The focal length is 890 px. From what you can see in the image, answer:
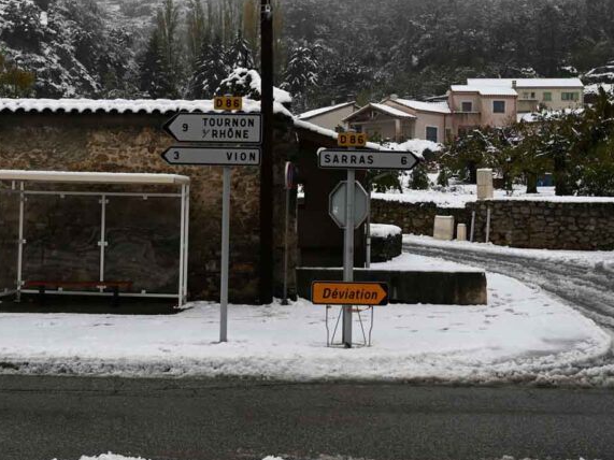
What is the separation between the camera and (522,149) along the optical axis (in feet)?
135

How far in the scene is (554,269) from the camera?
2347cm

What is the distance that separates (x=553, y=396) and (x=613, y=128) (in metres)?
31.7

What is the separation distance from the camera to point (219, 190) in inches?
561

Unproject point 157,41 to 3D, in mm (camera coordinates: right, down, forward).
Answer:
(-13100, -16524, 76216)

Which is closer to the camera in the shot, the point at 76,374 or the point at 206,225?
the point at 76,374

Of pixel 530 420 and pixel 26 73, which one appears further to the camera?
pixel 26 73

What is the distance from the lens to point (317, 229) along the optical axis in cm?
2181

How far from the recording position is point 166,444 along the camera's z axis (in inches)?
248

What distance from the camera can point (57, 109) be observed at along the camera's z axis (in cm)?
1384

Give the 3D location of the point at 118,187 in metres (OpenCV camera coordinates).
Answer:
(-3.06, -0.69, 14.22)

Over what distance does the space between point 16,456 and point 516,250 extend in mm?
25283

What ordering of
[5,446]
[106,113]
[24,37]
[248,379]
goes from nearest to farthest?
1. [5,446]
2. [248,379]
3. [106,113]
4. [24,37]

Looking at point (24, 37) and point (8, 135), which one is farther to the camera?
point (24, 37)

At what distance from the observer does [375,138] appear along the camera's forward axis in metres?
72.1

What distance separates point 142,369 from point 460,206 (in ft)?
88.9

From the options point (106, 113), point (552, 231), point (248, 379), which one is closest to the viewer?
point (248, 379)

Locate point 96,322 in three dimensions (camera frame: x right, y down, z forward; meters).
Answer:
(-2.93, 1.29, 12.22)

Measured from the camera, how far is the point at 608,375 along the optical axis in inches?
374

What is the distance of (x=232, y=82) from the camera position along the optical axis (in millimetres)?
17836

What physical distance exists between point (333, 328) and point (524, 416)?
16.1ft

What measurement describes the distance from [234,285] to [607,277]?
35.9 ft

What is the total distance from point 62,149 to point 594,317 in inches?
347
